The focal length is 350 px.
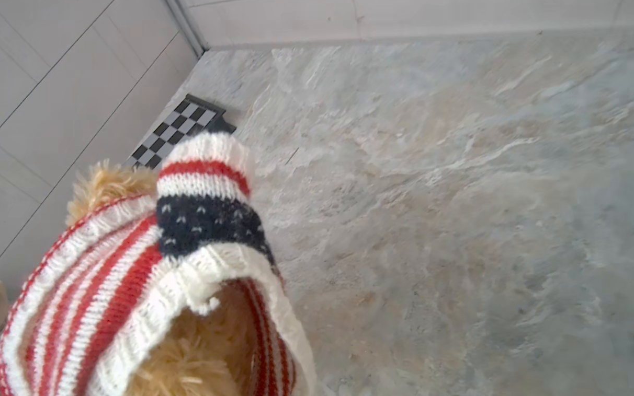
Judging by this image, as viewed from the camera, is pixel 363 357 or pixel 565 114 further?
pixel 565 114

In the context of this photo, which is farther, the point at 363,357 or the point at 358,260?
the point at 358,260

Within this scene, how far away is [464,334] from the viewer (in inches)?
13.01

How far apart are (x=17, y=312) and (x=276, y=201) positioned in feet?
1.263

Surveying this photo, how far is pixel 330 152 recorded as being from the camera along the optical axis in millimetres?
520

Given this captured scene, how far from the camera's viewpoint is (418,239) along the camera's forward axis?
40.1 cm

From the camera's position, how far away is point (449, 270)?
37.0cm

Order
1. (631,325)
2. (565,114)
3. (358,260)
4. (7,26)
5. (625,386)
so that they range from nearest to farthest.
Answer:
(625,386) < (631,325) < (358,260) < (565,114) < (7,26)

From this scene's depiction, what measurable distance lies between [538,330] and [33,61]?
815 millimetres

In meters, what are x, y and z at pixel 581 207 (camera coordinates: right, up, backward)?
(0.249, -0.013, -0.372)

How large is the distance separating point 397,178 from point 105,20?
635 millimetres

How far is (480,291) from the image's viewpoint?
349mm

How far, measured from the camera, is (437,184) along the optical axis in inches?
17.15

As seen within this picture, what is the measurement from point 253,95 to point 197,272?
60.3cm

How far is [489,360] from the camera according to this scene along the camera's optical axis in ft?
1.026

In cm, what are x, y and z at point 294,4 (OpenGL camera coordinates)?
(-4.8, 31.6, -68.6)

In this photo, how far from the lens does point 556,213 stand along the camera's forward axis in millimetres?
375

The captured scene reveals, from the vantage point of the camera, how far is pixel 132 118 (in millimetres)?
761

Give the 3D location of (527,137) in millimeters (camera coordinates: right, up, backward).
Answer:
(229, 58, -437)

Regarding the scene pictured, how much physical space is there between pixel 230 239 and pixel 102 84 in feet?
2.465

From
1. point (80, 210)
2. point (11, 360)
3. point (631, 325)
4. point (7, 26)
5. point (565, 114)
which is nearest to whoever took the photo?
point (11, 360)

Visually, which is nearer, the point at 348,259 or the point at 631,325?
the point at 631,325

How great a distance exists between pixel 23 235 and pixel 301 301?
58.0cm
